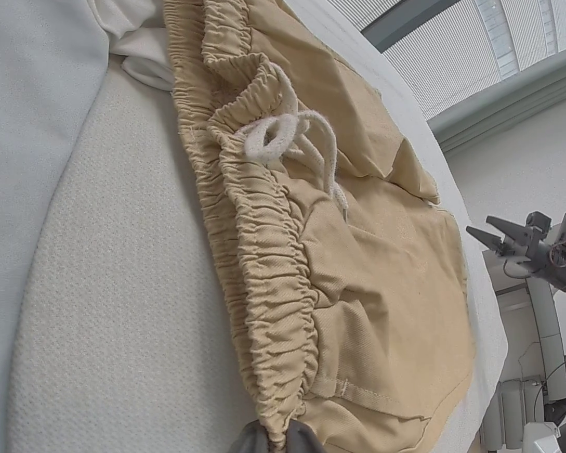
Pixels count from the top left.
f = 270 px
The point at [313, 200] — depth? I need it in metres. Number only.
0.126

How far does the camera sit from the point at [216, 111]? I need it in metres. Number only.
0.116

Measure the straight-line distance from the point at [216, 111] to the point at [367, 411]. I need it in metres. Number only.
0.146

